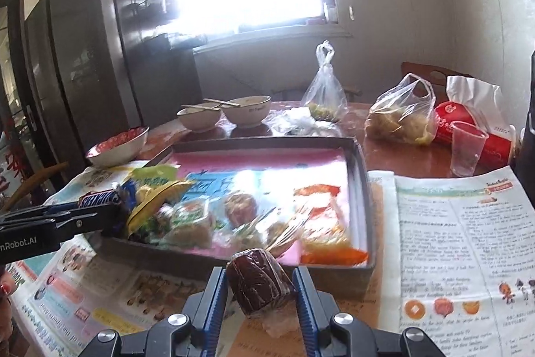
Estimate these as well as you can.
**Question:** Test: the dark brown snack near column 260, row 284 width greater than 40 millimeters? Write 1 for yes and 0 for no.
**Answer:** 0

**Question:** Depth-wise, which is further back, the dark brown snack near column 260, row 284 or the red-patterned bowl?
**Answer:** That's the red-patterned bowl.

